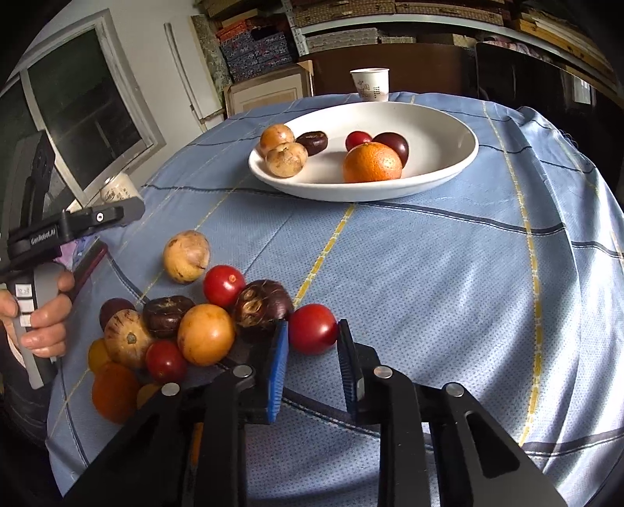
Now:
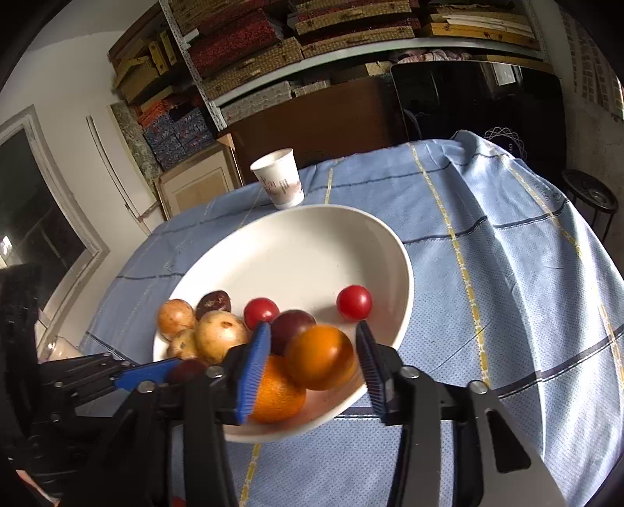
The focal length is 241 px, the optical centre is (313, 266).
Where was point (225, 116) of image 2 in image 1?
[309, 44]
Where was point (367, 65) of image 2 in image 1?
[454, 35]
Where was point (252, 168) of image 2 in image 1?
[353, 72]
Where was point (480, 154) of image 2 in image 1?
[535, 121]
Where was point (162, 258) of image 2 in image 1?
[242, 131]
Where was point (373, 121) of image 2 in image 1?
[449, 85]
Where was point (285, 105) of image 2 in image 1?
[369, 49]
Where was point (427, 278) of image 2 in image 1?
[484, 162]
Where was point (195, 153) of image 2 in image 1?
[271, 71]
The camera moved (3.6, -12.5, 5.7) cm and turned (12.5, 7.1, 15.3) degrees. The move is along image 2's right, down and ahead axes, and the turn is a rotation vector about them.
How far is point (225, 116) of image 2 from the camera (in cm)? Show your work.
Same point in image 1: (309, 44)
Lens distortion: too large to triangulate
Estimated depth ≈ 106.7 cm
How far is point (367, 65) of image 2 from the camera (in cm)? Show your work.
Same point in image 1: (454, 35)
Lens distortion: too large to triangulate
Estimated depth ≈ 81.8 cm
